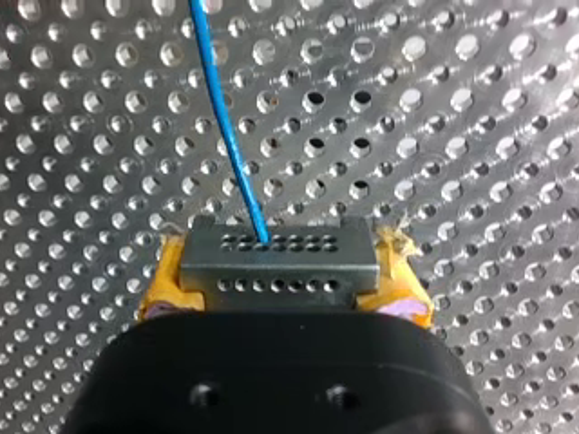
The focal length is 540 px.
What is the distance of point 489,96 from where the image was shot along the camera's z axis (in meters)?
0.216

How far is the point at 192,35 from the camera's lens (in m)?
0.223

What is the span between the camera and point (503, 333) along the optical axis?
26.5cm

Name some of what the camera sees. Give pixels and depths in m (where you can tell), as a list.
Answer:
- table (531,136): 0.221 m
- blue cable (225,118)
- connector (281,245): 0.129 m

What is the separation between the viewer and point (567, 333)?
0.850 ft

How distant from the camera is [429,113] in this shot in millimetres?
222

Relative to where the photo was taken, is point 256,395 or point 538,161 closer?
point 256,395

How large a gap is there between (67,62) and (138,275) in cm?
10.9

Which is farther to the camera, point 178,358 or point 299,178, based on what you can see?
point 299,178

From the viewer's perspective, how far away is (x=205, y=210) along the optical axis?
0.848 ft

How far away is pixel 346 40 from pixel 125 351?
165 mm

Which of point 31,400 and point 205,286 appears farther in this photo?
point 31,400

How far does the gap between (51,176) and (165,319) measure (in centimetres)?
20.0

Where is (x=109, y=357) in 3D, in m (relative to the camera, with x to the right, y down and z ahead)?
(-0.028, 0.022, 0.083)

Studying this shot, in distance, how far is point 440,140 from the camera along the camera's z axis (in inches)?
8.92

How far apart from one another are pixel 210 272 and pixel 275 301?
1.6 centimetres

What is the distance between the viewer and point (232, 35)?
220mm

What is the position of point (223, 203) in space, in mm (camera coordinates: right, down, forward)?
(-31, -6, 255)
